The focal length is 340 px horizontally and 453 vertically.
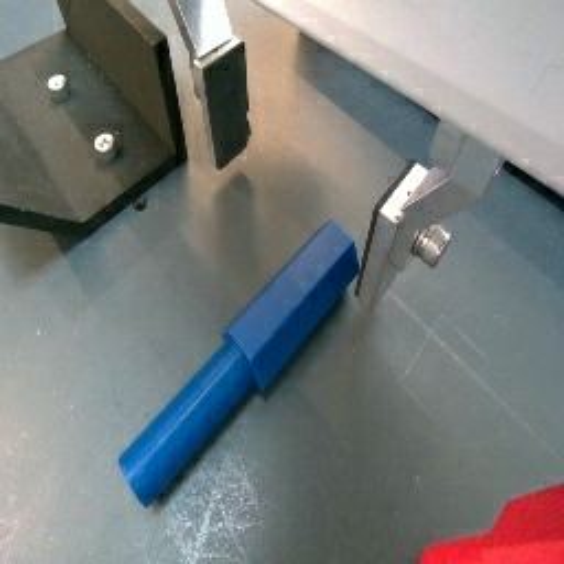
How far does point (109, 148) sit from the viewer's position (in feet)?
0.53

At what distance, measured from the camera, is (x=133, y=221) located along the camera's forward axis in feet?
0.53

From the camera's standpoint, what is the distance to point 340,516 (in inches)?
4.41

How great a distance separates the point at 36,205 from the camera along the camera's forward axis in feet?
0.45

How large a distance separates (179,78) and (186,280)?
0.11 meters

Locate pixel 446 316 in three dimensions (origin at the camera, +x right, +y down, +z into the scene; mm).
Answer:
(71, 11, 144)

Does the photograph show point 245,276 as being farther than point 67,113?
No

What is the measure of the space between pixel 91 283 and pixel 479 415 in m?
0.16

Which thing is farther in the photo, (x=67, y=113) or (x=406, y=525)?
(x=67, y=113)

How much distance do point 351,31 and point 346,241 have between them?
67 millimetres

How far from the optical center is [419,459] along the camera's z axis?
12.0cm

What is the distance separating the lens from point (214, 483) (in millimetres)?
115

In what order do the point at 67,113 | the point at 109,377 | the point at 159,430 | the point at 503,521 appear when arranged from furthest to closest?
the point at 67,113 > the point at 109,377 > the point at 159,430 > the point at 503,521

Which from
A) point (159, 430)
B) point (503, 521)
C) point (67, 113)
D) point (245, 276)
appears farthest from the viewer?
point (67, 113)

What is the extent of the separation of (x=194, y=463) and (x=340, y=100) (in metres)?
0.17

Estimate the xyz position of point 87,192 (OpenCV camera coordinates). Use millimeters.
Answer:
(-88, -31, 159)

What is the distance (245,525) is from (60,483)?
63 millimetres

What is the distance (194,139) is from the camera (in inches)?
7.27

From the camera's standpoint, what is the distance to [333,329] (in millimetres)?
140

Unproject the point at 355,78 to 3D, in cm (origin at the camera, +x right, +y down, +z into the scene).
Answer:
(4.9, -9.4, 21.1)

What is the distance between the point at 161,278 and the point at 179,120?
59 mm

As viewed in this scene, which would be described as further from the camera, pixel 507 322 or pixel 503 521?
pixel 507 322

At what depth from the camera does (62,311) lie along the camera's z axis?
5.53 inches
